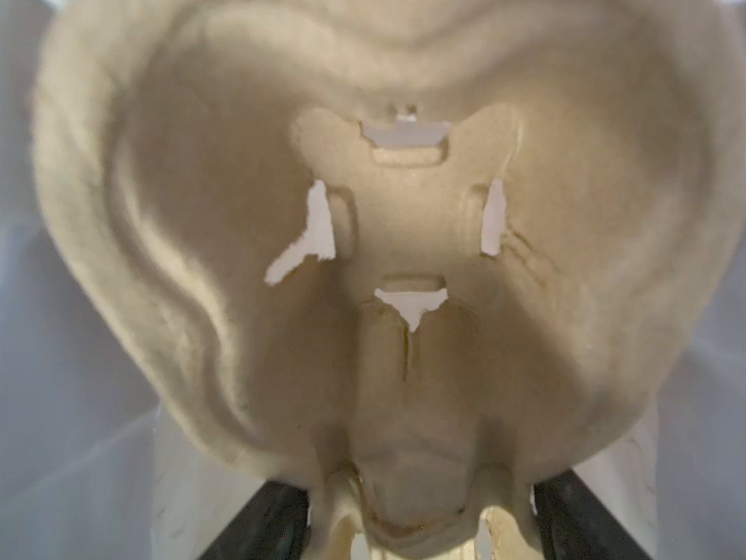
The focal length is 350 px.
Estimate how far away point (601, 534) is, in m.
0.065
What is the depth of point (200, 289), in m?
0.063
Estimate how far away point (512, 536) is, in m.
0.082
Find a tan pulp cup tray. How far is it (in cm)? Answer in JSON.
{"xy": [273, 84], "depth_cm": 5.4}
